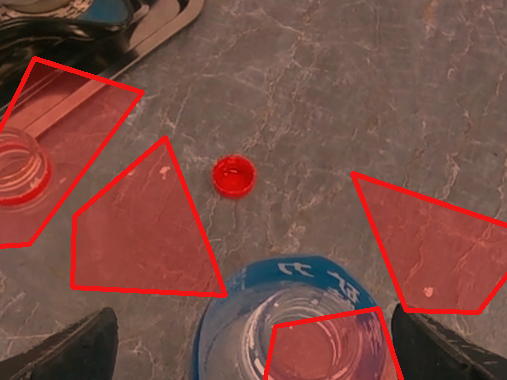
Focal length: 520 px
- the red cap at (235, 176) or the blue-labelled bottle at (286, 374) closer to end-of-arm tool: blue-labelled bottle
